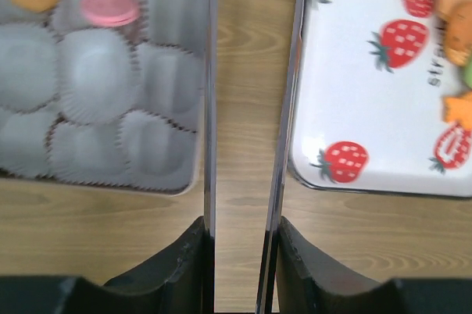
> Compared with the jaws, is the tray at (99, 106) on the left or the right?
left
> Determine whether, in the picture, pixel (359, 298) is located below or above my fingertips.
below
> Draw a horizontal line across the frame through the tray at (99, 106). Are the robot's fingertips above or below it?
below
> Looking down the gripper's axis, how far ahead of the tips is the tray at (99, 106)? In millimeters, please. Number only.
138
